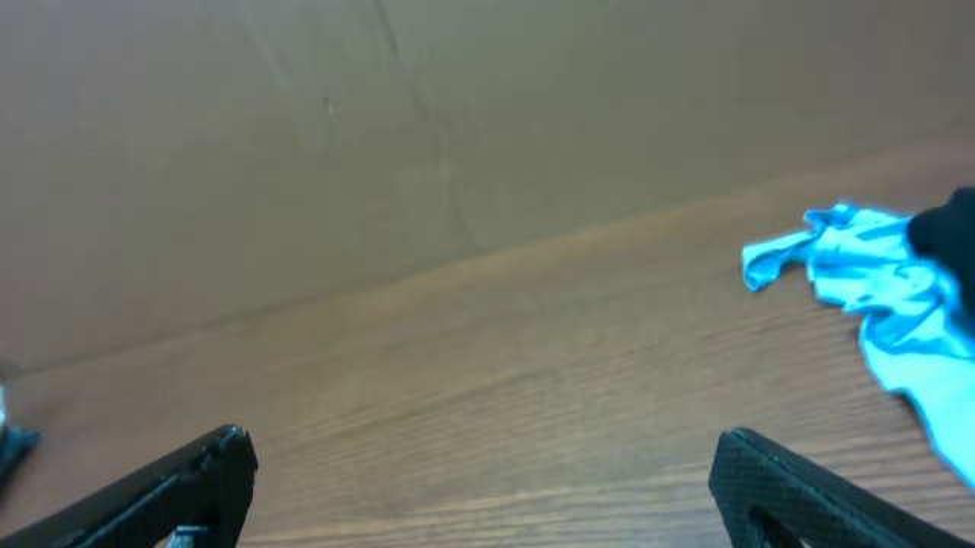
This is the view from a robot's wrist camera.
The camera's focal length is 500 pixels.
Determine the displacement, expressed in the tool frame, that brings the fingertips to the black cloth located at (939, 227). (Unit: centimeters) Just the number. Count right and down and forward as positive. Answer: (31.8, 4.3, 25.5)
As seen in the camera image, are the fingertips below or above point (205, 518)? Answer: above
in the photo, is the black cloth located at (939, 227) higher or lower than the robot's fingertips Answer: higher
